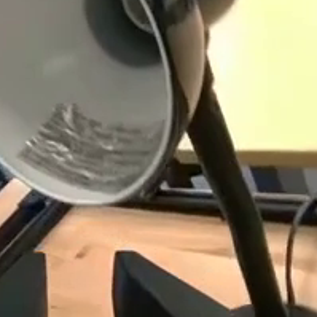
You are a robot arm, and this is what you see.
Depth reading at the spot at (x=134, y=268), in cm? 9.5 cm
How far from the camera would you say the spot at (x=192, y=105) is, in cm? 18.6 cm
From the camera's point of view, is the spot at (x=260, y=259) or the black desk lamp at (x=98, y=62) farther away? the spot at (x=260, y=259)
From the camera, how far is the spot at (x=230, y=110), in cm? 83.5 cm
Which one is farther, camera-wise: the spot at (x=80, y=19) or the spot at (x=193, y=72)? the spot at (x=80, y=19)
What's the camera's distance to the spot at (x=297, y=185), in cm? 71.7 cm
